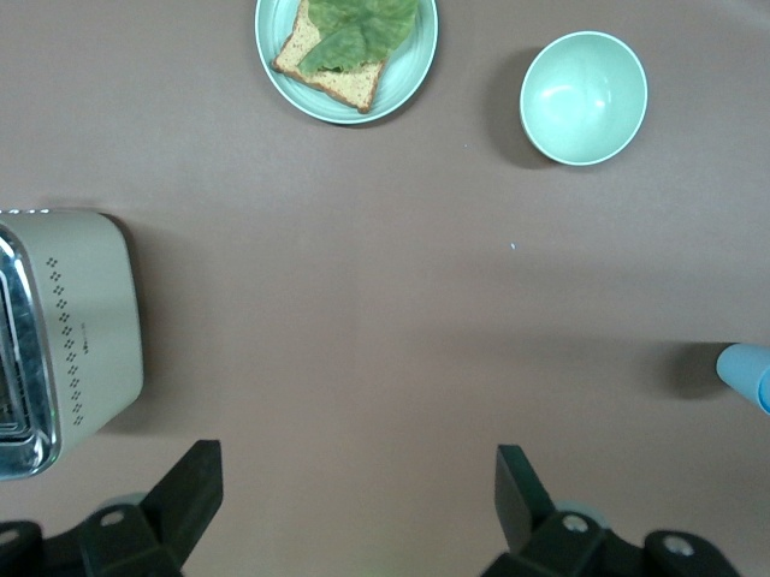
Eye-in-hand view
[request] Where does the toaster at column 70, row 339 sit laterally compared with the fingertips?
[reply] Left 29.9 centimeters
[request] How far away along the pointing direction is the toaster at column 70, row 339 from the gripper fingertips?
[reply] Approx. 28.4 centimeters
